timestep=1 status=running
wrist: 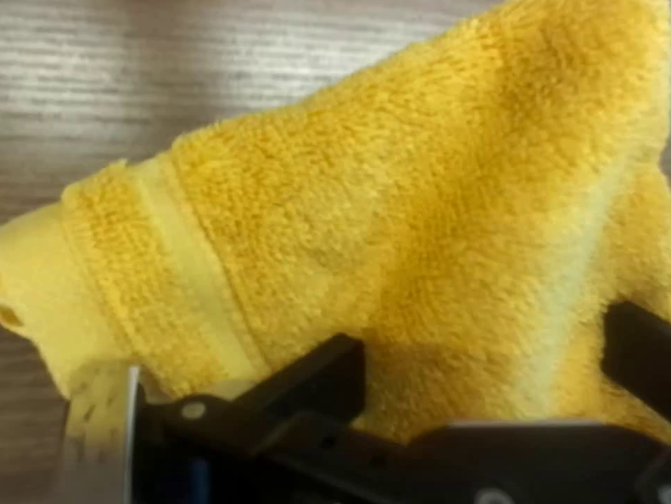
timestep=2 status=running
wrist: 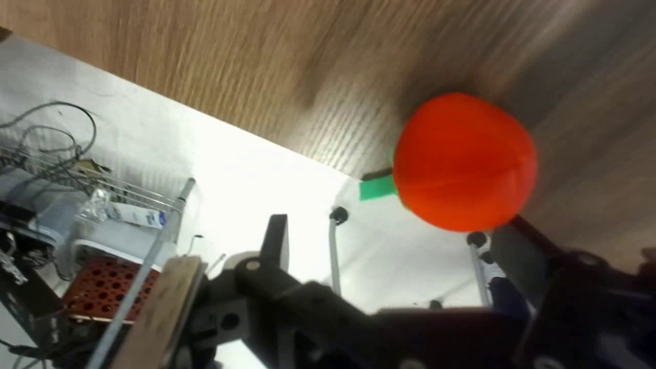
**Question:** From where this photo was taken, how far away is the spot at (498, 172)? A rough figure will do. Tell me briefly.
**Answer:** That's 0.12 m.

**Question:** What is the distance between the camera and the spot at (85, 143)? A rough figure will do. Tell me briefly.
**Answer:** Looks like 1.15 m.

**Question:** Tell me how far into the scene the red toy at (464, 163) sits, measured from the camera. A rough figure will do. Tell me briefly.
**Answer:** It's roughly 0.12 m from the lens.

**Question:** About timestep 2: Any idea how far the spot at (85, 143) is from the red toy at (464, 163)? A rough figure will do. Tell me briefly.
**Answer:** My estimate is 1.29 m.

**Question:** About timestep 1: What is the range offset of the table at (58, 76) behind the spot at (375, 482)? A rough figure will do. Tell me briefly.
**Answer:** The table at (58, 76) sits 0.07 m further back.

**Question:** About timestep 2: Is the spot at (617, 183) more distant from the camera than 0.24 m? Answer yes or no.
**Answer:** No

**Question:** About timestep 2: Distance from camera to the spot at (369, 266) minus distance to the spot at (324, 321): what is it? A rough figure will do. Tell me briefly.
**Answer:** About 1.29 m further away.

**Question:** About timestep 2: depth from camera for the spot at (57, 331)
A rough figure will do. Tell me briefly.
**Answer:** About 0.95 m from the camera.

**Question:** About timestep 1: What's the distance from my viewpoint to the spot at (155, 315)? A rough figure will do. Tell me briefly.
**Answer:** I'd estimate 0.13 m.

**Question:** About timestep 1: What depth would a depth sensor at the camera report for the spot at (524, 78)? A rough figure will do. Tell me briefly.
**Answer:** Somewhere near 0.13 m.

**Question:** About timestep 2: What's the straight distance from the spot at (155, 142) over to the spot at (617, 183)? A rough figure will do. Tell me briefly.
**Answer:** It comes to 1.13 m.

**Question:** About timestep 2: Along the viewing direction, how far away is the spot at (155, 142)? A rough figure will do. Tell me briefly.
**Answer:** The depth is 1.10 m.

